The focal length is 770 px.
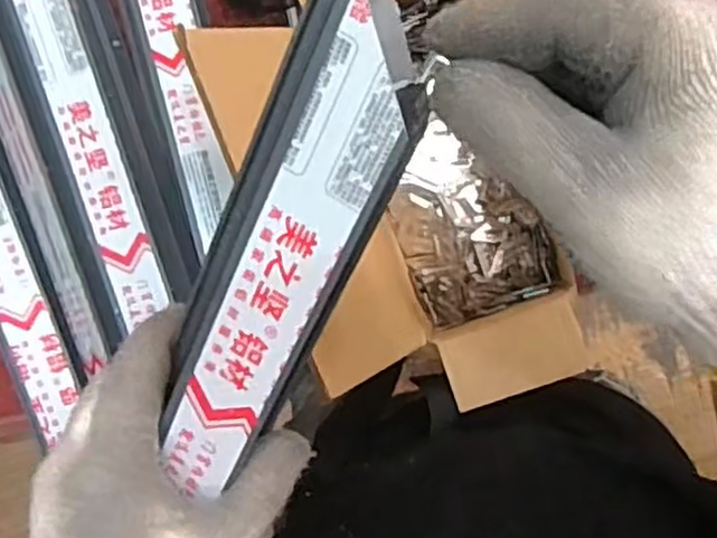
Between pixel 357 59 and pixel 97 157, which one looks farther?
pixel 97 157

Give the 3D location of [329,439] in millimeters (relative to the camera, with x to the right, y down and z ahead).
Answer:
(-20, 121, 543)

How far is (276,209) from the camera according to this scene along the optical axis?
28.2cm

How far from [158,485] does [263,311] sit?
9.1cm

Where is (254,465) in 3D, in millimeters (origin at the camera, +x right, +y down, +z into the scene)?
(-45, 86, 335)

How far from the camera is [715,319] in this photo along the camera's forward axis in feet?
0.770

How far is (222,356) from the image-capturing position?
311mm

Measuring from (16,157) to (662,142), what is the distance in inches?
16.81

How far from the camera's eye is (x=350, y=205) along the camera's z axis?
0.892 feet

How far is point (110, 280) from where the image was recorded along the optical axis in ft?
1.604

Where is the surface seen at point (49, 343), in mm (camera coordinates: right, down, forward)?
(-203, 51, 527)

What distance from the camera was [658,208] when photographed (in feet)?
0.738

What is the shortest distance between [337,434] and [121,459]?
0.249 meters

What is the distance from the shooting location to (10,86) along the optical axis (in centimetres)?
50.6

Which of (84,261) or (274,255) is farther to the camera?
(84,261)

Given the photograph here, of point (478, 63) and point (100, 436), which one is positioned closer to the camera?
point (478, 63)

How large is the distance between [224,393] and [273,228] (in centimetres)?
7.6

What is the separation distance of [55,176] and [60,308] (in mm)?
90

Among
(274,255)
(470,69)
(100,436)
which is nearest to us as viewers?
(470,69)

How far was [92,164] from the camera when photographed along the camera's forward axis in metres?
0.483

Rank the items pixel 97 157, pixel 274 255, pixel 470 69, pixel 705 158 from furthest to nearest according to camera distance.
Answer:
pixel 97 157 > pixel 274 255 > pixel 470 69 > pixel 705 158

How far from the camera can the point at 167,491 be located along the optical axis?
1.066 ft

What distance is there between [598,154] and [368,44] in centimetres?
8.1
